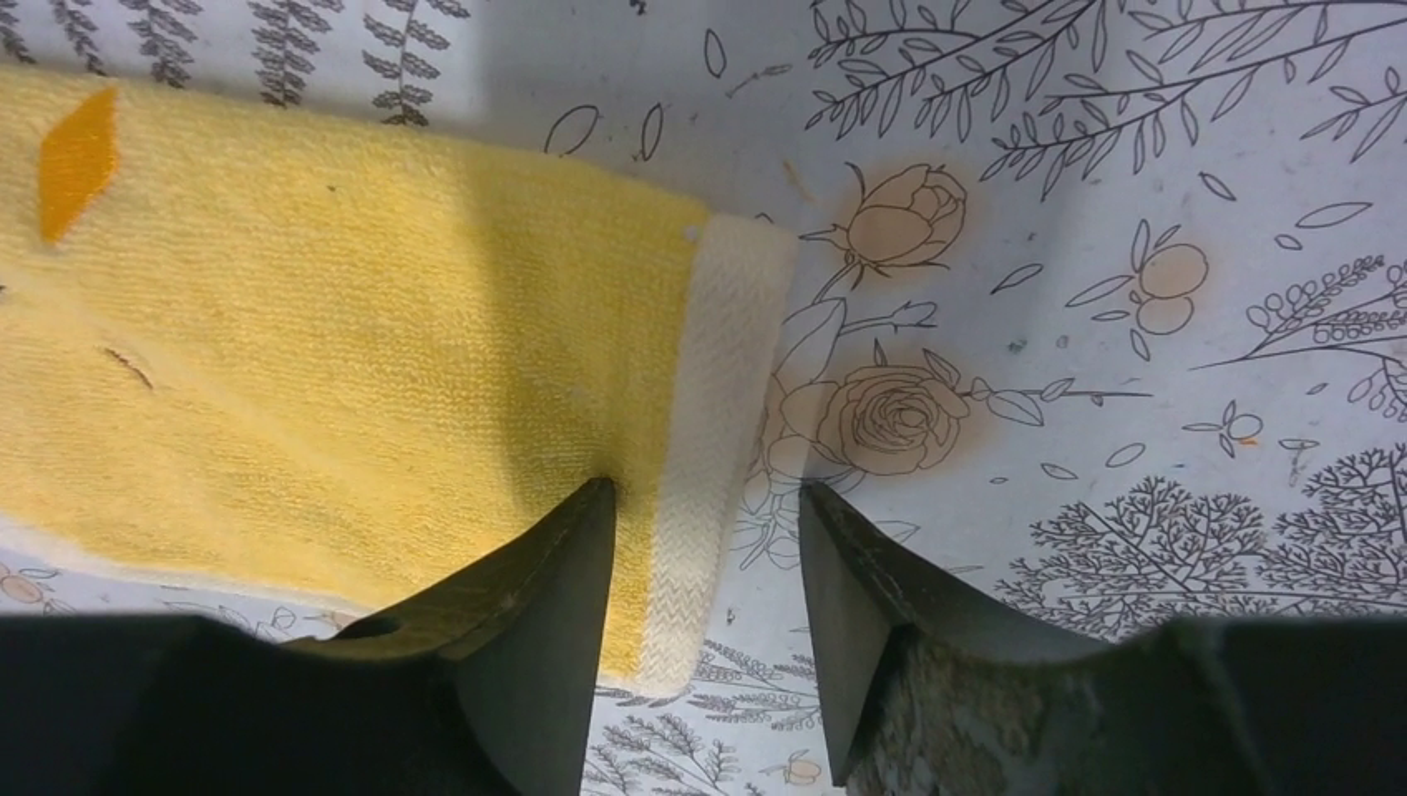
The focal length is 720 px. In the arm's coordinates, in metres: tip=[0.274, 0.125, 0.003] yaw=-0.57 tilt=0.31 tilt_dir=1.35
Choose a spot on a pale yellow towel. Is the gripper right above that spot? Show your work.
Pale yellow towel: at (359, 327)
Where the gripper would land: (705, 490)
Offset right in the picture ≈ -0.065 m
Offset up in the picture ≈ 0.035 m
Picture right, in the arm's axes = (cos(yaw), sin(yaw)) = (cos(-0.57), sin(-0.57)) = (0.842, -0.540)
Picture up, in the arm's axes = (-sin(yaw), cos(yaw)) = (0.540, 0.842)
Move = offset right * picture right + offset up * picture up = -0.065 * (0.842, -0.540) + 0.035 * (0.540, 0.842) = (-0.036, 0.065) m
Goal = tip + move = (0.274, 0.125) + (-0.036, 0.065) = (0.238, 0.190) m
Distance to move = sqrt((-0.036)^2 + 0.065^2) = 0.074 m
Lined up (within 0.02 m)? 0.074 >= 0.02, so no
